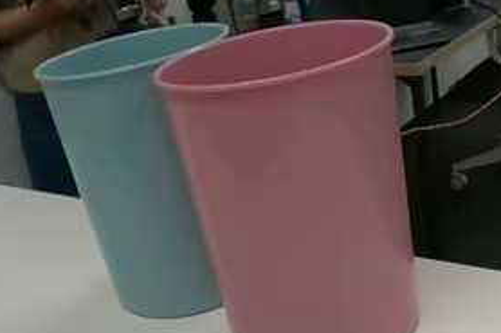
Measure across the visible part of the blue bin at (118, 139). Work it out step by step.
Actual span ≈ 24.4 cm
Edges: (132, 35), (132, 312)
Apparent span = 312 - 35 = 277 px
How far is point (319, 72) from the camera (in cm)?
40.4
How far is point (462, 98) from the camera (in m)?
2.00
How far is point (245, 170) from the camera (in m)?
0.43
